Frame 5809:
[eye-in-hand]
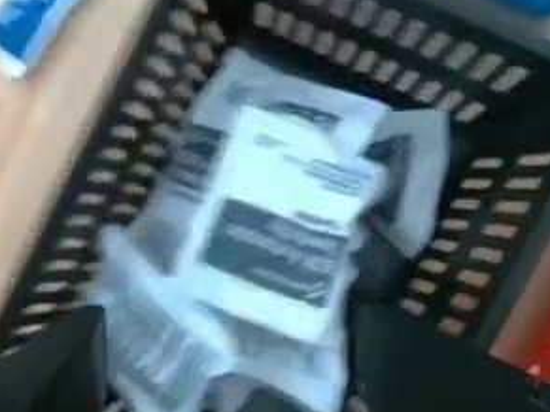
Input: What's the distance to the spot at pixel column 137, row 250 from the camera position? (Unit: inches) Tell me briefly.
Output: 6.6 in or so.
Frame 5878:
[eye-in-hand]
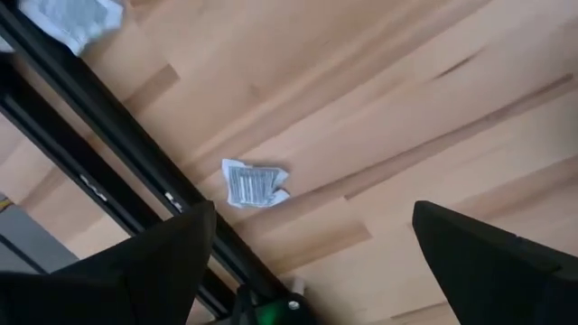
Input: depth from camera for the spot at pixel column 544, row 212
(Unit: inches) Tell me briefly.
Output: Roughly 8.1 in.
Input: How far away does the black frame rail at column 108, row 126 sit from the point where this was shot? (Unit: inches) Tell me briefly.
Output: Maybe 8.3 in.
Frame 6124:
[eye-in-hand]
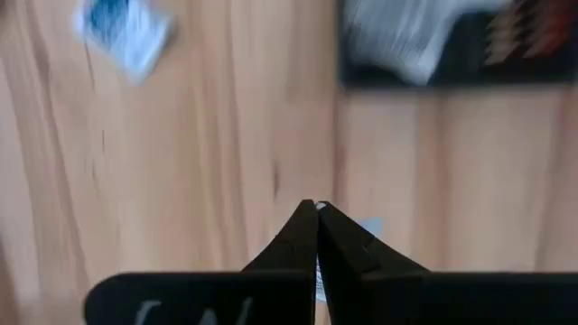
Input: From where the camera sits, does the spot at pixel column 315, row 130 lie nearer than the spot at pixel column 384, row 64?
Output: No
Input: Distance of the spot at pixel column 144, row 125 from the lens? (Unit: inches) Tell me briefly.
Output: Close to 7.2 in.
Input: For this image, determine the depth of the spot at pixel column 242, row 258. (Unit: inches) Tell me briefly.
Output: Roughly 8.0 in.
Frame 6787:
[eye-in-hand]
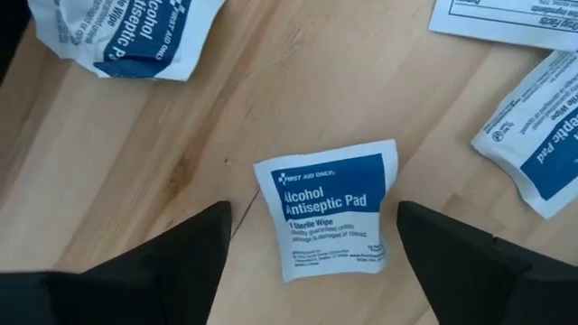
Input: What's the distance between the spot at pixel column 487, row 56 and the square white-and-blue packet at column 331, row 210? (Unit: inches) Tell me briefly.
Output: Roughly 2.9 in.
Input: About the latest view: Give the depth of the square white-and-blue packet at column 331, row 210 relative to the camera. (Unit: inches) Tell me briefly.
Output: 4.2 in.
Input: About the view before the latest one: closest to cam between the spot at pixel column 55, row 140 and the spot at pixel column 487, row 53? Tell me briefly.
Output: It looks like the spot at pixel column 487, row 53 is nearer.
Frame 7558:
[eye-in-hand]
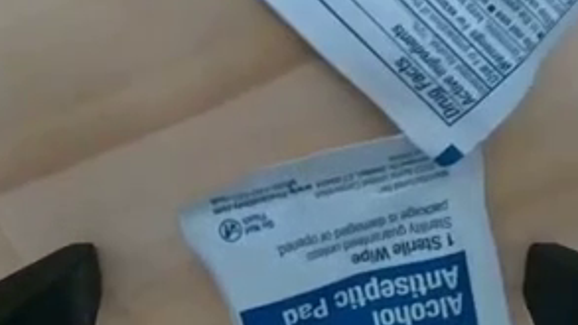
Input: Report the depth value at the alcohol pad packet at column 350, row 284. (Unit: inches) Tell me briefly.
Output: 4.1 in.
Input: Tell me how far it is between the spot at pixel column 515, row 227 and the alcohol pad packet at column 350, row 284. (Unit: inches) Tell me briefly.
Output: Roughly 1.1 in.
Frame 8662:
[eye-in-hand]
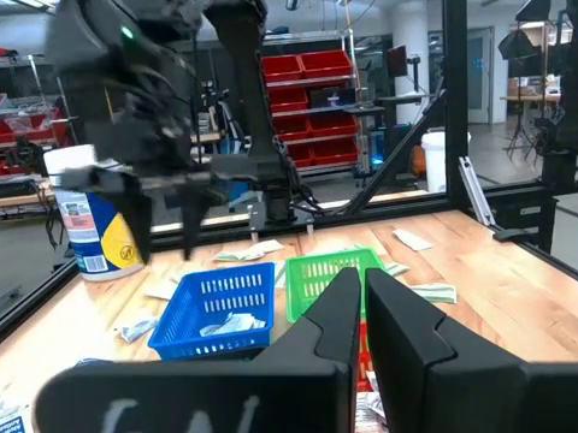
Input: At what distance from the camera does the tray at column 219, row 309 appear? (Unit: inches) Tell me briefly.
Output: Roughly 19.7 in from the viewpoint.
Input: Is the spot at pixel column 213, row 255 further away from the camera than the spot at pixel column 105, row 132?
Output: Yes
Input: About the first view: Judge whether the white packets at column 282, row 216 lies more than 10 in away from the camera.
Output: No
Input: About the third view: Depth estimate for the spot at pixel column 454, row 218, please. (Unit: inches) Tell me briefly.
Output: Around 7.9 in.
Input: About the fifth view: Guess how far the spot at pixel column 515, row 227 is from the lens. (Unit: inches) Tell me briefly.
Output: 4.1 in.
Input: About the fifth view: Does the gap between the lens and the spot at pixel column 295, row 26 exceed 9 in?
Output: No
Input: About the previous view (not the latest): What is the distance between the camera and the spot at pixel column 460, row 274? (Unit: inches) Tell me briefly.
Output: Roughly 4.1 in.
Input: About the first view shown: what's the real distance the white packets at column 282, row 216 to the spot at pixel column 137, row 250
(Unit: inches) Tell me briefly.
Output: About 1.6 in.
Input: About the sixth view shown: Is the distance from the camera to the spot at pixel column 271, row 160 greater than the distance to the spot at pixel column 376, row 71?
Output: No
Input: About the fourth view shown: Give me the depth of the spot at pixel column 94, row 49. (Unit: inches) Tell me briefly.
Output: It's 3.5 in away.
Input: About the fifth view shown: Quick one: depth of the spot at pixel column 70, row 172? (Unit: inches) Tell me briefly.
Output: About 3.8 in from the camera.
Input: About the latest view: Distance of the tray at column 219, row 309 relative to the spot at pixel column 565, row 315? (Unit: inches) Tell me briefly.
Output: Estimated: 15.7 in.
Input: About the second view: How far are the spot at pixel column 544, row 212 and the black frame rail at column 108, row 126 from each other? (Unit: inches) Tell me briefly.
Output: Close to 12.6 in.
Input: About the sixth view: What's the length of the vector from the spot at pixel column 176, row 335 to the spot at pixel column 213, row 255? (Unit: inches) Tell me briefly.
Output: I'd say 11.4 in.
